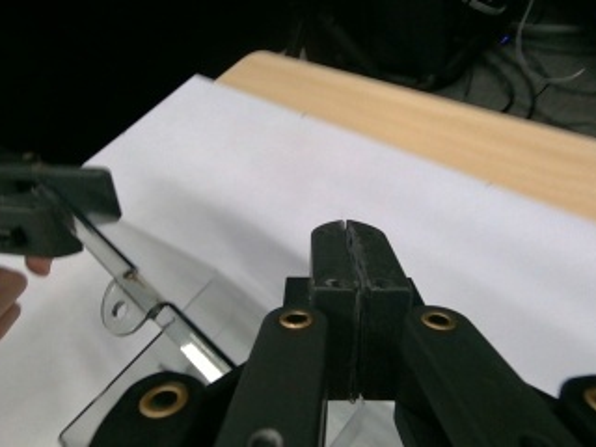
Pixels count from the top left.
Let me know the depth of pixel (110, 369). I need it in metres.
0.303 m.
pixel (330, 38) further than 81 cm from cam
Yes.
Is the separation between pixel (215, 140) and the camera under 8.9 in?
No.
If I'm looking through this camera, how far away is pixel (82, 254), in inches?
15.3 in.
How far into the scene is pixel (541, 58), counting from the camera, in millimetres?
1387 mm.
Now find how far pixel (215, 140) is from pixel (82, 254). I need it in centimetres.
17.5 cm.
